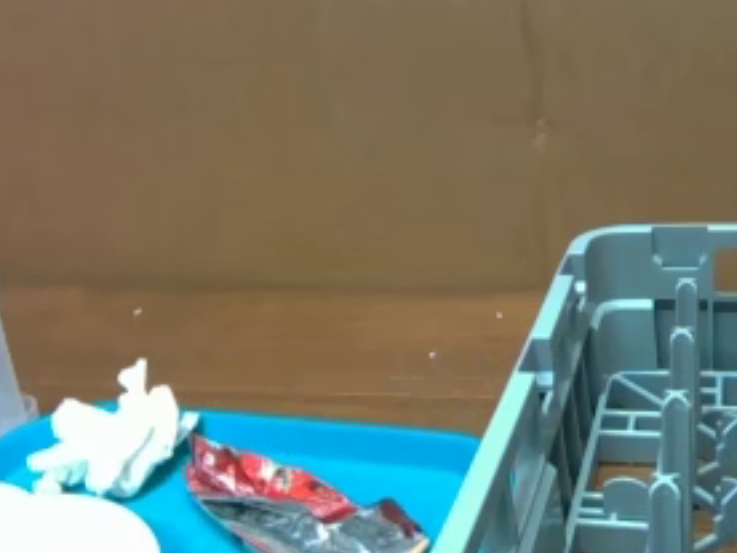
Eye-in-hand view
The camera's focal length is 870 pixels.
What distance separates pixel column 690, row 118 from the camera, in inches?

21.3 inches

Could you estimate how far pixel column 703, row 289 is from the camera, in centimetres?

43.5 centimetres

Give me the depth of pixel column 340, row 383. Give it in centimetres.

56.0 centimetres

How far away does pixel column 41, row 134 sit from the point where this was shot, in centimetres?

76.6 centimetres

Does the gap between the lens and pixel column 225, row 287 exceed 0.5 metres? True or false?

true

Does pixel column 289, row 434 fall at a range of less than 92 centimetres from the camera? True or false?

true

